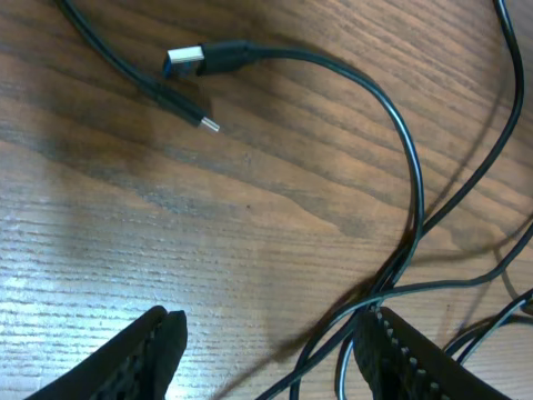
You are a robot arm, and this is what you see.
Q1. The slimmer plug at (204,122): nearer than 5.6 centimeters to the end effector's fingertips? True or false?
A1. false

Q2. In the wrist camera, up or down from the end effector centerline, how far is the flat USB plug at (191,56)? Give it in cm.
A2. 6.2 centimeters up

Q3. What is the remaining forward travel for the fingers to reach the flat USB plug at (191,56)? Give it in cm.
A3. 6.4 centimeters

Q4. what's the side-to-side gap from the fingers to the flat USB plug at (191,56)
Give it in cm.
A4. 2.7 centimeters left

